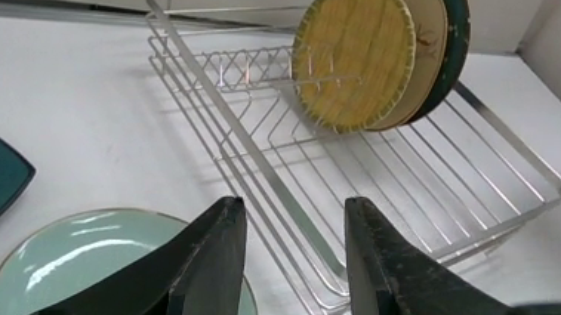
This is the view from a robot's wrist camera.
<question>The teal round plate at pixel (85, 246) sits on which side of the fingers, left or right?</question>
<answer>left</answer>
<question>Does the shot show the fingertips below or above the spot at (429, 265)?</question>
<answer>above</answer>
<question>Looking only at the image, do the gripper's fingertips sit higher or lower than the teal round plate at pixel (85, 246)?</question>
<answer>higher</answer>
